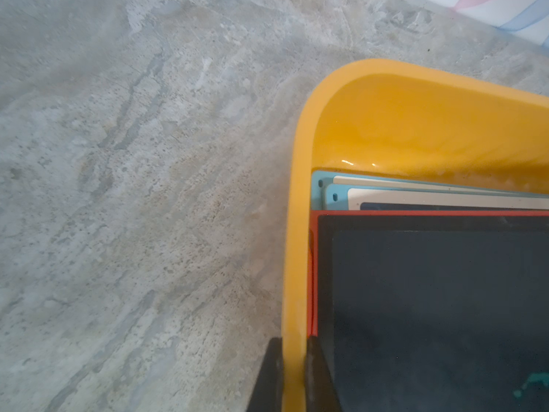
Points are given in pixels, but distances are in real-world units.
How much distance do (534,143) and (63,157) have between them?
30.0cm

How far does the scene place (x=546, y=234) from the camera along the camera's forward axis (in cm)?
13.5

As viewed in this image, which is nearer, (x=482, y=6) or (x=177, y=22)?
(x=177, y=22)

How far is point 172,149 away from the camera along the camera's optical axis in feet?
0.534

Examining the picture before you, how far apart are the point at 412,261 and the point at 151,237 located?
0.513 feet

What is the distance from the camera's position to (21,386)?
12.8 centimetres

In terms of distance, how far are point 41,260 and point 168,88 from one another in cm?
11.7

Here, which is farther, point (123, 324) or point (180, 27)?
point (180, 27)

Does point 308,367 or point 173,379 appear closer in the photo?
point 308,367

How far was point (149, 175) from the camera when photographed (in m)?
0.157

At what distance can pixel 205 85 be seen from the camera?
175 mm

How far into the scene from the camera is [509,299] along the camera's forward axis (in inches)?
5.29

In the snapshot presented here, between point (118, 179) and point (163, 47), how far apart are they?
0.302 ft

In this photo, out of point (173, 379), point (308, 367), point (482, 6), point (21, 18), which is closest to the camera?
point (308, 367)

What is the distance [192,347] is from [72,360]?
0.057 metres

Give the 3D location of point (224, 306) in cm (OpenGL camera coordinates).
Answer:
(-2.8, -5.5, -14.9)

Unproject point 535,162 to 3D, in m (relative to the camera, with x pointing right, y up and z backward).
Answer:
(0.201, 0.031, -0.172)

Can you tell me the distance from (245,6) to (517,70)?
0.952 ft

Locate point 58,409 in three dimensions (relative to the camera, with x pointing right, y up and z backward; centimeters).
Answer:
(-10.4, -9.3, -12.9)

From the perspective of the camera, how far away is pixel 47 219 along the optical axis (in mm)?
144

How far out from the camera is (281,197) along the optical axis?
168mm

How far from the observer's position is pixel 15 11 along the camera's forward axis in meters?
0.164

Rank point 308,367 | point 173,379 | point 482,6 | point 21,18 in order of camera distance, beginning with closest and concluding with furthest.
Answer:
1. point 308,367
2. point 173,379
3. point 21,18
4. point 482,6
